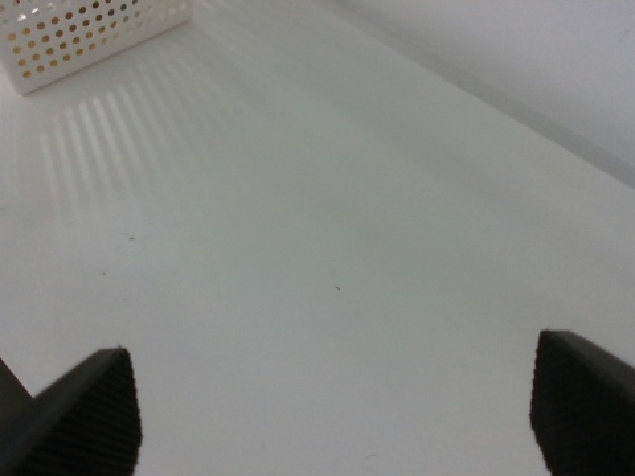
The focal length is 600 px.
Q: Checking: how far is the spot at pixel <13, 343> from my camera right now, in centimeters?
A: 46.8
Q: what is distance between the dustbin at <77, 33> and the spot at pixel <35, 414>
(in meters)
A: 0.635
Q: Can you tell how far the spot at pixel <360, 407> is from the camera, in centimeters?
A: 46.0
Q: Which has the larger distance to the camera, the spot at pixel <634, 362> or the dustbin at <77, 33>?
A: dustbin at <77, 33>
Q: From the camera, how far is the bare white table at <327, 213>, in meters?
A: 0.566
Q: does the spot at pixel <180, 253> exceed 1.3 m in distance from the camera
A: no
